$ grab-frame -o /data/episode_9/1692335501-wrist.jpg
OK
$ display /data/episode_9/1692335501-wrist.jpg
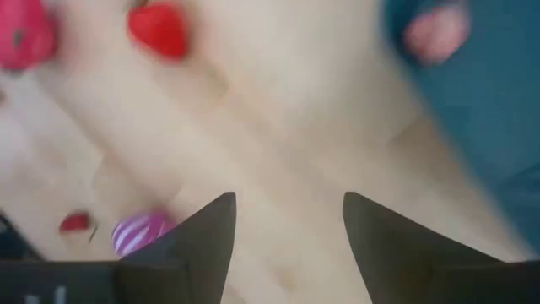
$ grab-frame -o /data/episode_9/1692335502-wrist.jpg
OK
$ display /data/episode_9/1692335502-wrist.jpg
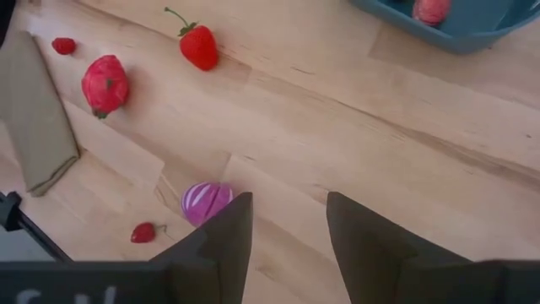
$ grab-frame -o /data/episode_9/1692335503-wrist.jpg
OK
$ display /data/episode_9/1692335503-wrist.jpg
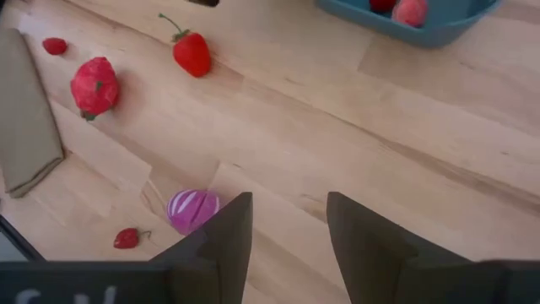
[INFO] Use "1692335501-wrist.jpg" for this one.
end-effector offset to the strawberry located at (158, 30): Left 3 in / up 3 in / forward 4 in.
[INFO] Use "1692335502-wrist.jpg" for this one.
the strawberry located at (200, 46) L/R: Left.
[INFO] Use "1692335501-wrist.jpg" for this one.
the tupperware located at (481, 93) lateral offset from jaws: Right 4 in.
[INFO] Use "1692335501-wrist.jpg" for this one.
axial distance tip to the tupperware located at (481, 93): 2 in.
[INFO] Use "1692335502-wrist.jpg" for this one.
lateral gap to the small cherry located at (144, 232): Left 6 in.
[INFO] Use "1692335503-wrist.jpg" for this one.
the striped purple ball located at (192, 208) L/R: Left.
